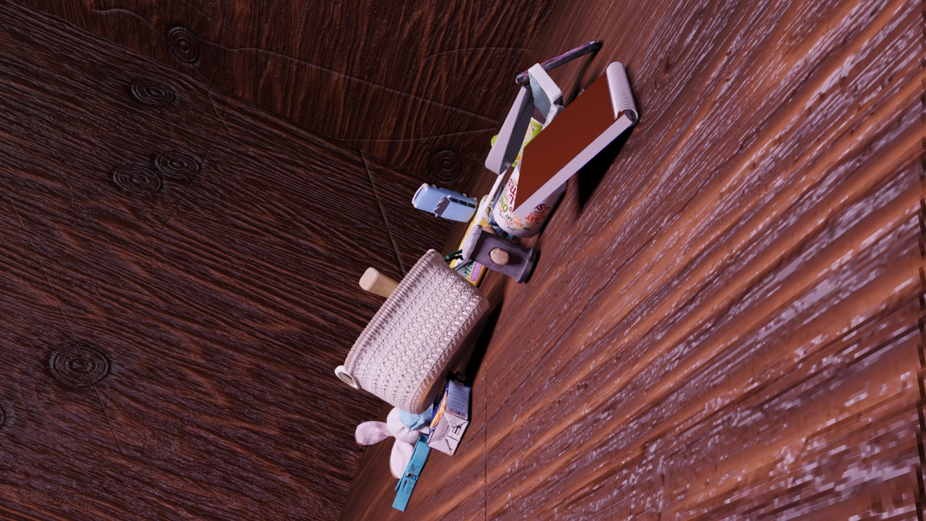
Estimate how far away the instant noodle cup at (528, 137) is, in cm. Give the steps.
Edges: (542, 122), (511, 165)
Physical span ≈ 10.8 cm
Apparent span = √((542 - 511)² + (165 - 122)²) = 53 px
Focal length ≈ 660 px
Depth = focal length · physical span / apparent span = 660 · 10.8 / 53 = 134.5 cm
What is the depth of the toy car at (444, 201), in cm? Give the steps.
Edges: (414, 195), (475, 212)
Physical span ≈ 13.6 cm
Apparent span = √((475 - 414)² + (212 - 195)²) = 63 px
Depth = focal length · physical span / apparent span = 660 · 13.6 / 63 = 142.5 cm
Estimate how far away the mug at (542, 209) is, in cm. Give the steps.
Edges: (494, 221), (565, 183)
Physical span ≈ 11.6 cm
Apparent span = √((565 - 494)² + (221 - 183)²) = 81 px
Depth = focal length · physical span / apparent span = 660 · 11.6 / 81 = 94.5 cm
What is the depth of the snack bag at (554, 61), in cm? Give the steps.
Edges: (515, 81), (601, 41)
Physical span ≈ 16.8 cm
Apparent span = √((601 - 515)² + (81 - 41)²) = 95 px
Depth = focal length · physical span / apparent span = 660 · 16.8 / 95 = 116.7 cm
